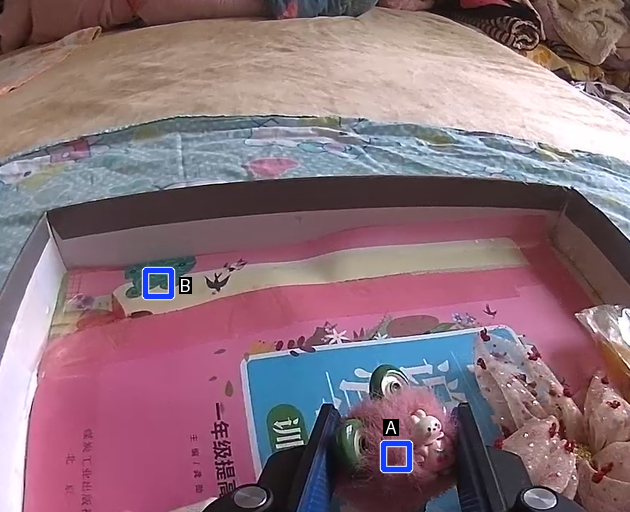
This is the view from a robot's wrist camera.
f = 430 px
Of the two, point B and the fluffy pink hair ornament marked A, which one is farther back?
point B

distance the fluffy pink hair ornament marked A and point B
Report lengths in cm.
14.4

